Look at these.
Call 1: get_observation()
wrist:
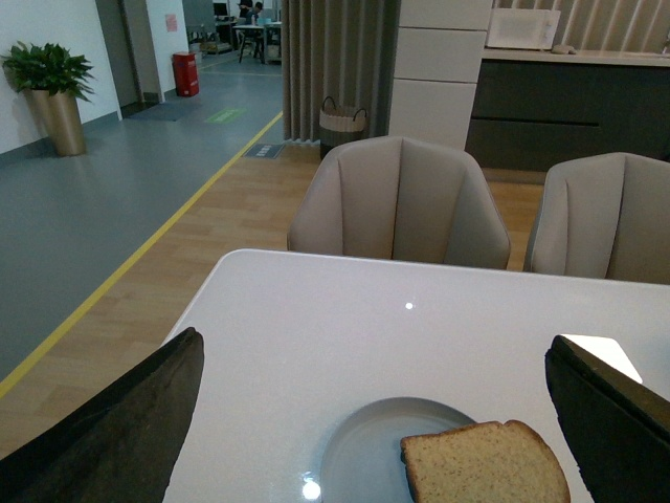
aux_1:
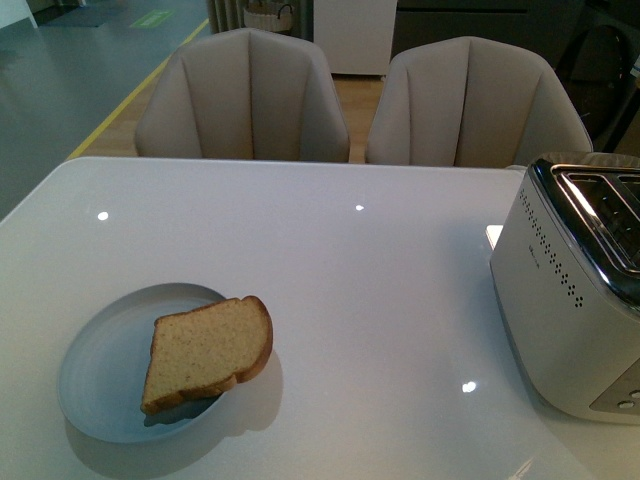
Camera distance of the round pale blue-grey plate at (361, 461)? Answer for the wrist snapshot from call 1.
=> 0.445 meters
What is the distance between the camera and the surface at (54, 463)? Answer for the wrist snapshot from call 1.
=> 0.060 meters
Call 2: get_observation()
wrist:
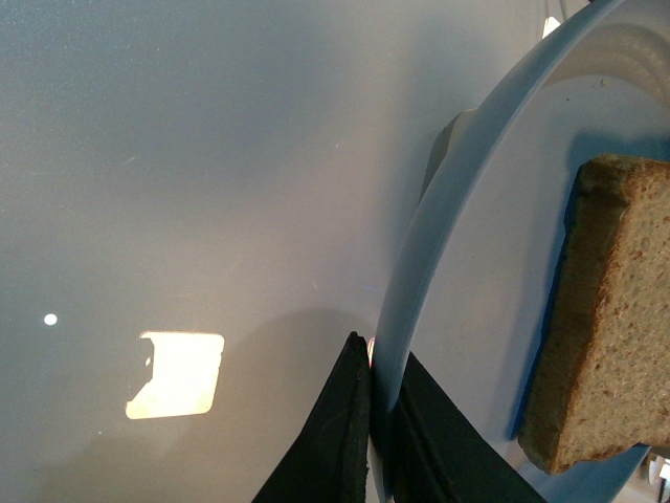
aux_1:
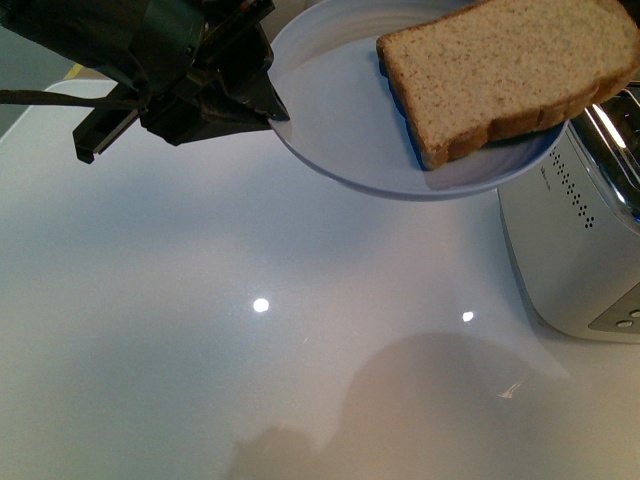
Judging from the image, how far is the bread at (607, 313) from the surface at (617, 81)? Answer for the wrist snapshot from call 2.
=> 0.073 meters
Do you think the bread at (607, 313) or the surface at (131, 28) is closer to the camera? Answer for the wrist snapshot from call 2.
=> the bread at (607, 313)
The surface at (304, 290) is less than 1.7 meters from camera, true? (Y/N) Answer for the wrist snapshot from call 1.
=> Y
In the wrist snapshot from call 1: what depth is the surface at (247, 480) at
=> 0.430 meters
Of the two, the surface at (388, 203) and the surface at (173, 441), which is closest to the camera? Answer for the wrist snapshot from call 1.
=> the surface at (173, 441)
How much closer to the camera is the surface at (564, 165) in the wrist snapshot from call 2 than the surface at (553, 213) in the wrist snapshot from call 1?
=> 0.727 meters
